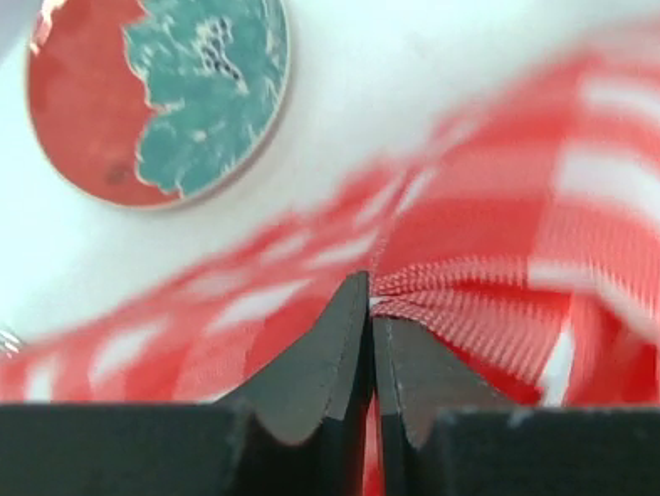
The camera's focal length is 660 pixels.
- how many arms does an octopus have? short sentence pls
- An octopus has eight arms.
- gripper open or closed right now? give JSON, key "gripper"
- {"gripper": "closed"}
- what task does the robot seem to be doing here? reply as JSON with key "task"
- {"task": "picking up or moving a red and white checked cloth"}
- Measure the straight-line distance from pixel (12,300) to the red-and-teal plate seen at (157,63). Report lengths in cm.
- I'd say 21.7 cm.
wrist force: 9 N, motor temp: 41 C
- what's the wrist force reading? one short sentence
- The wrist force reads 9 N.
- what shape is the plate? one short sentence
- The plate is round.
